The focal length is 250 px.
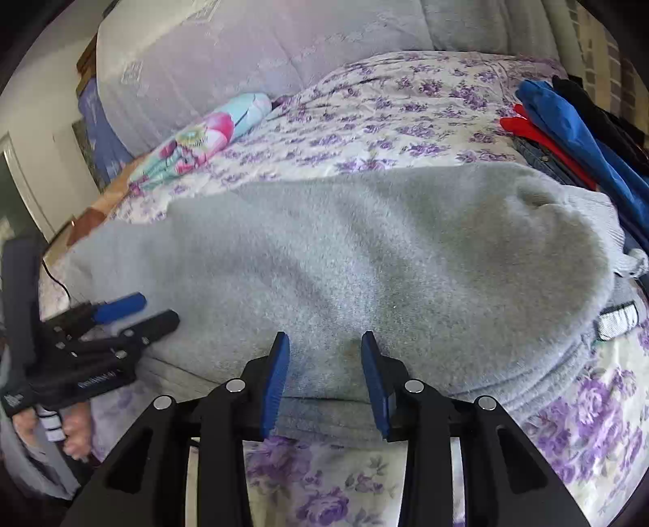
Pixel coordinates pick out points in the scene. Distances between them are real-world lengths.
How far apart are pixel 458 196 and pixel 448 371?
105 mm

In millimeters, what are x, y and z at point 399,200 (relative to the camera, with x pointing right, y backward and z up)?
(50, -160, 51)

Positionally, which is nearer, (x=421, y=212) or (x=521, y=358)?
(x=521, y=358)

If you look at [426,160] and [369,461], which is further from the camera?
[426,160]

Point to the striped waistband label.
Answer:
(616,320)

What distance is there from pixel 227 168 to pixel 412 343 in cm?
49.1

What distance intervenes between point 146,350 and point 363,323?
171mm

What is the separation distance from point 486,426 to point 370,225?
0.131 m

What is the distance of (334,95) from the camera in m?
0.573

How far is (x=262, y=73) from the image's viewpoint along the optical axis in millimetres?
641

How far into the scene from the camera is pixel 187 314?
0.552 feet

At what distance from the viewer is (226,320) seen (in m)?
0.151

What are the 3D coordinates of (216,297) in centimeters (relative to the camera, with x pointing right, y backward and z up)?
(-7.7, -16.4, -1.5)

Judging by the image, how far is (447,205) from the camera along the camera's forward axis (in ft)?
0.457

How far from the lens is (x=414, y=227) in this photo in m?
0.145

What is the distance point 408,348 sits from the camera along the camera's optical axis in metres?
0.110

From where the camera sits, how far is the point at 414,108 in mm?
453

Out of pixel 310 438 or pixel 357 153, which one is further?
pixel 357 153
